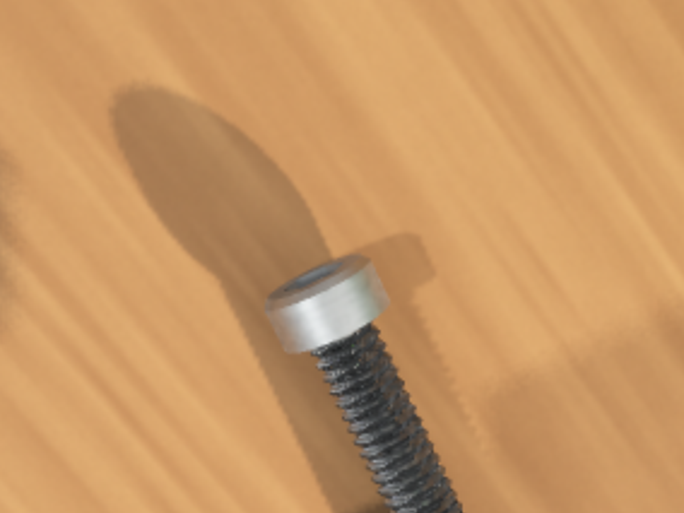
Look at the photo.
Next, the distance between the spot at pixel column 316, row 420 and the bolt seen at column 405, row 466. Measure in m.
0.013
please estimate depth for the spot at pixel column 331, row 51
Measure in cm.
13.4
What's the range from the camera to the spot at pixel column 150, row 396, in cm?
13.5
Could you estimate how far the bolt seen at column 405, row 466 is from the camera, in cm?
13.0
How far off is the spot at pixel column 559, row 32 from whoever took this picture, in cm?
13.8
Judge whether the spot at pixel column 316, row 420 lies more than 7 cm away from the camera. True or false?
True.
